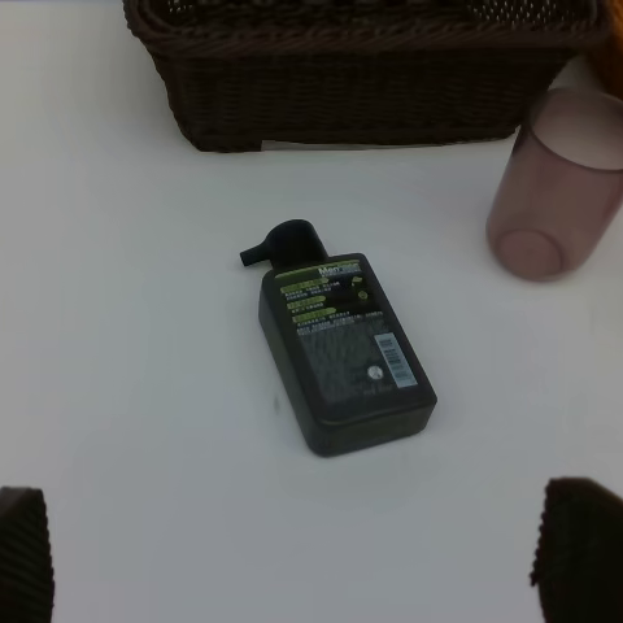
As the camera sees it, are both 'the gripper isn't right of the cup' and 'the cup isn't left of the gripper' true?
Yes.
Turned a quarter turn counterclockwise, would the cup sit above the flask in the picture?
Yes.
